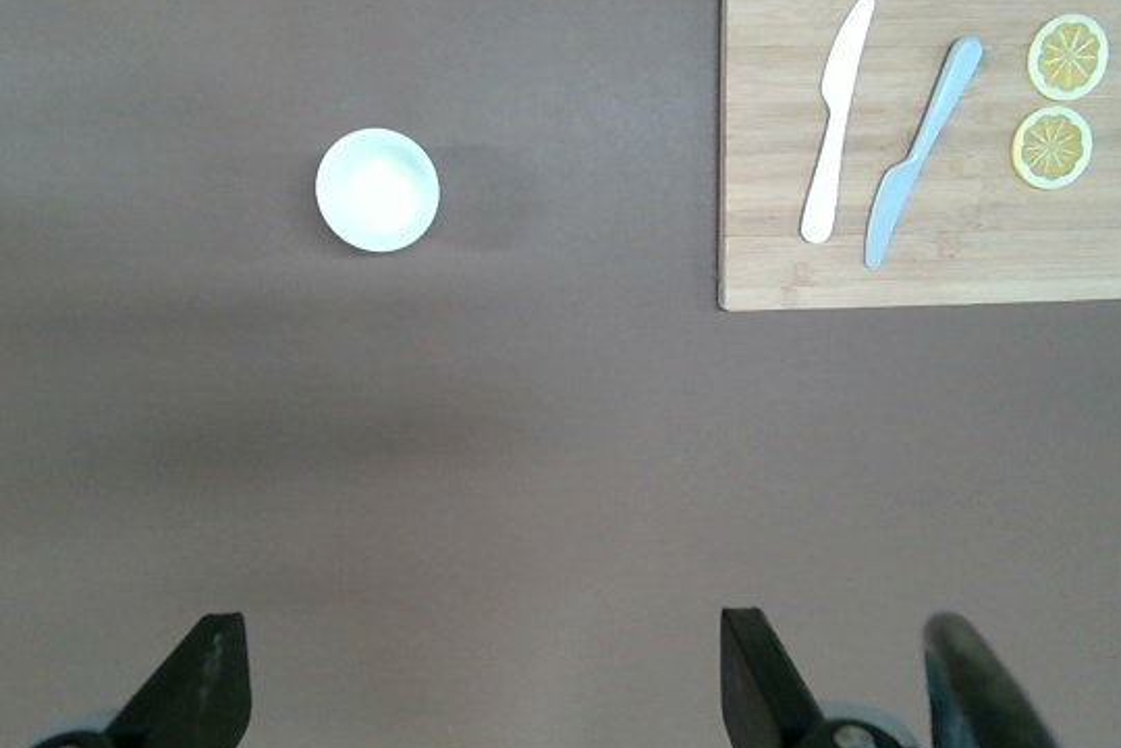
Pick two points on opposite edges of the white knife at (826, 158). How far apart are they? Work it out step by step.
True size: about 16.8 cm
Edge pixels: (811, 242), (856, 3)
Size in pixels = sqrt((856 - 811)^2 + (242 - 3)^2) = 243 px
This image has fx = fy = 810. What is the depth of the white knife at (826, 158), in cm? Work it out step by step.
Distance from the camera = focal length * true size / size in pixels = 810 * 16.8 / 243 = 56.0 cm
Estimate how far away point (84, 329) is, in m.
0.588
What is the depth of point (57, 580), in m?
0.618
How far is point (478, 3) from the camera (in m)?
0.561
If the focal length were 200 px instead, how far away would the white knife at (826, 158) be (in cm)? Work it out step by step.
Distance from the camera = focal length * true size / size in pixels = 200 * 16.8 / 243 = 13.8 cm
